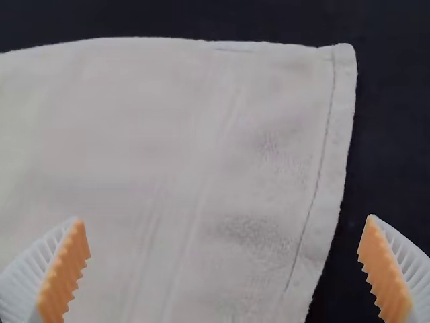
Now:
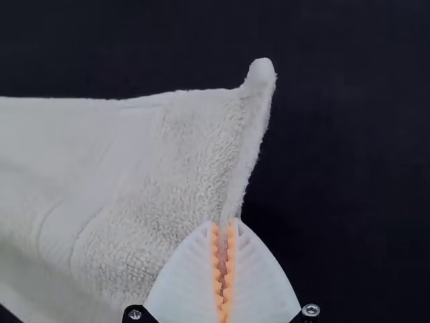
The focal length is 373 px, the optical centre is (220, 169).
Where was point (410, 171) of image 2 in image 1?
out of view
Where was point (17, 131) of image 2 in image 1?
[9, 200]
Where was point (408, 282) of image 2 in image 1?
out of view
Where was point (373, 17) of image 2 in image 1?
[397, 51]
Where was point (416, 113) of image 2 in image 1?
out of view
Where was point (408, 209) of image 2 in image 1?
out of view
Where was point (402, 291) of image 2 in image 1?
out of view
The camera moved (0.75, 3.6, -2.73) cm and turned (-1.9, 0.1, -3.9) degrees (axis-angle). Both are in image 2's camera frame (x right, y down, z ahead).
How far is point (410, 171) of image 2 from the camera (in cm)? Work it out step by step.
Match in image 1: out of view, so can't triangulate
Estimated depth ≈ 18.0 cm
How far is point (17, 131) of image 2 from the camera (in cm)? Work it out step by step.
Match in image 1: (9, 200)
Lens distortion: too large to triangulate
Estimated depth ≈ 26.2 cm
